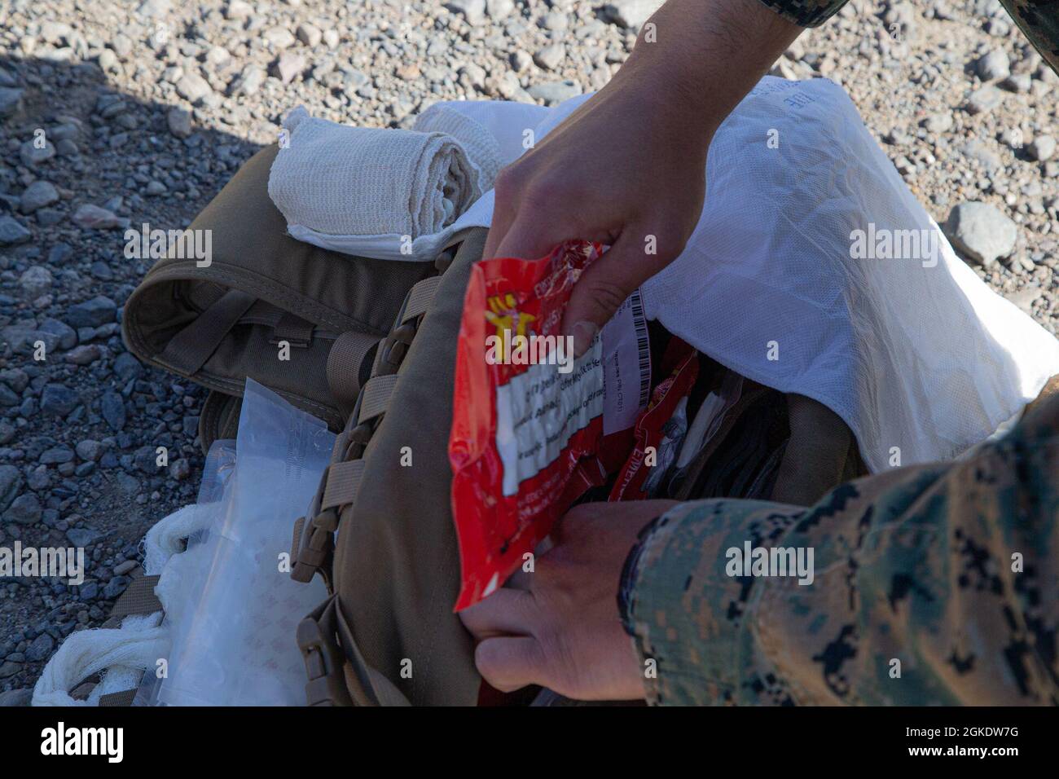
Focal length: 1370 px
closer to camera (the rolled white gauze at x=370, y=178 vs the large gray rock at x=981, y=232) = rolled white gauze
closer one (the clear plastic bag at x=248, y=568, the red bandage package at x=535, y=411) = red bandage package
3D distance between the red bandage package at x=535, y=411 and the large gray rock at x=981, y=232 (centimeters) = 60
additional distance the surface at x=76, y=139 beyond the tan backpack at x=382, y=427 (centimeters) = 37
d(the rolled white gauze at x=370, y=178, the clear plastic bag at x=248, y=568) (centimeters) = 24
